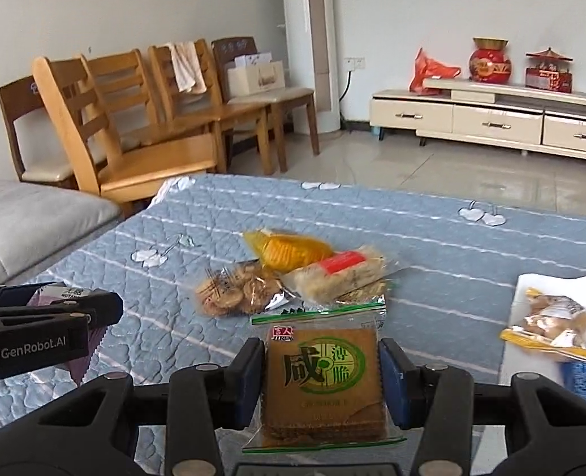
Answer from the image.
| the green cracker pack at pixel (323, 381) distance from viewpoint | 0.12 m |
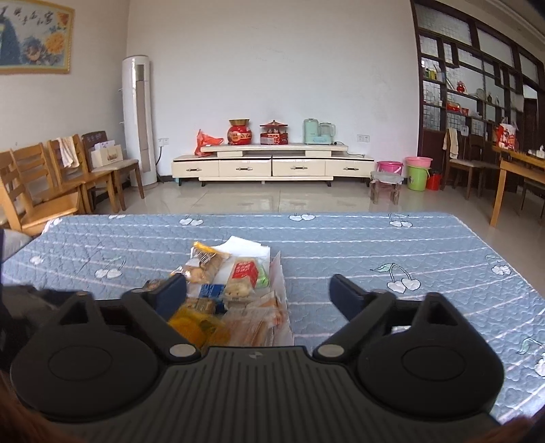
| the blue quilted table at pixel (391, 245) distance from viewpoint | 0.51 m |
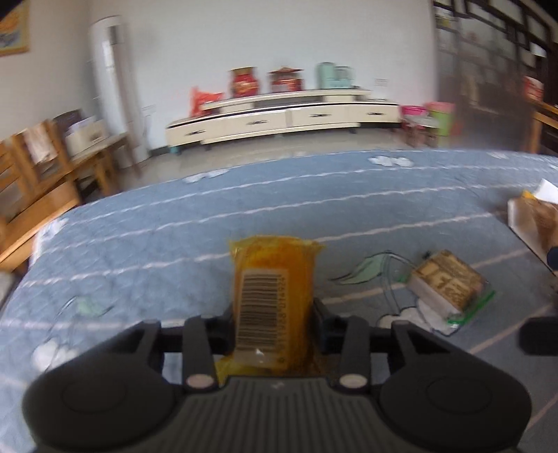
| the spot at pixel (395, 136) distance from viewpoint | 2.18 m |
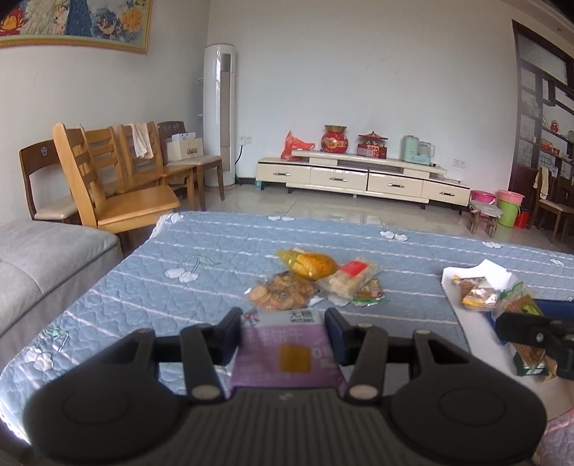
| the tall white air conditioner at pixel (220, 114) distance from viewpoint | 2.39 m |
